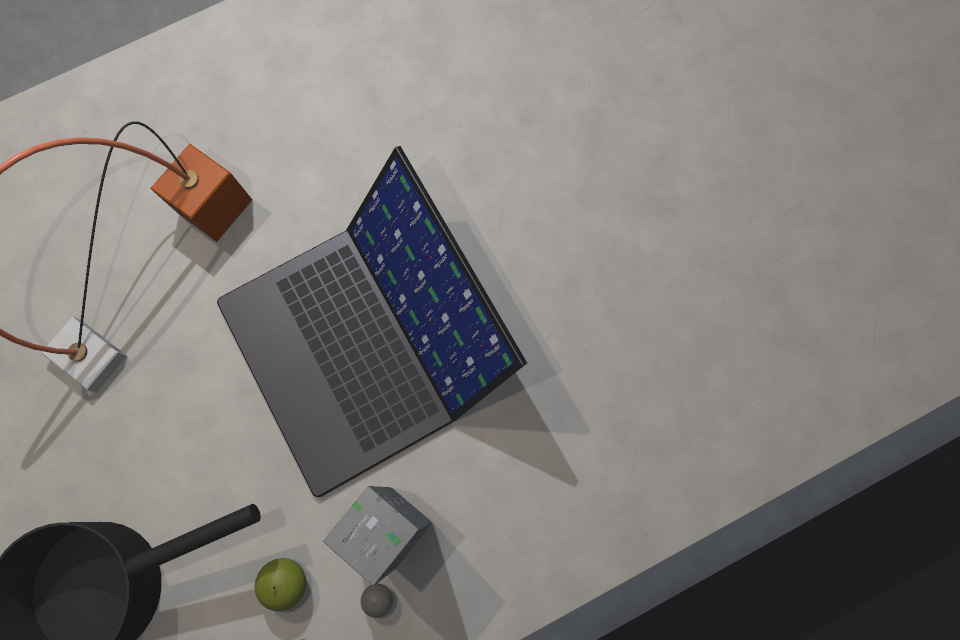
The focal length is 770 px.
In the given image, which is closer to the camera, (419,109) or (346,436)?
(346,436)

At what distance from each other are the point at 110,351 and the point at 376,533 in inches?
18.64

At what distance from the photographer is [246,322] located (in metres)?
1.03

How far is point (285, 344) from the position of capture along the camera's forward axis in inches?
40.45

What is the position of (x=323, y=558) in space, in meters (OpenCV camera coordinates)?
(-0.200, 0.305, 0.977)

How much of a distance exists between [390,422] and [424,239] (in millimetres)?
249

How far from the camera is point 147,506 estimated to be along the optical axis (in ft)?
3.26

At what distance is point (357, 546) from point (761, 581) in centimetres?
108.9

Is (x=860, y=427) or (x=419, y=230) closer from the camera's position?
(x=419, y=230)

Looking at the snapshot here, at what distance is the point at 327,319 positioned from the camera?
1033 millimetres

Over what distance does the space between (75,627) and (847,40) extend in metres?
1.33

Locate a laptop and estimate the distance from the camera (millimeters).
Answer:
(371,335), 1028 millimeters

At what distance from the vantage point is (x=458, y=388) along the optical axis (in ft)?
3.17

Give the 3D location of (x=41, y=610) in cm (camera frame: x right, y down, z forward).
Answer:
(-55.3, 36.6, 96.4)

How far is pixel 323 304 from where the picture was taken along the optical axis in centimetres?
103.8

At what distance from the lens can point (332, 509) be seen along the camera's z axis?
3.250ft

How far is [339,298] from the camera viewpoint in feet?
3.41
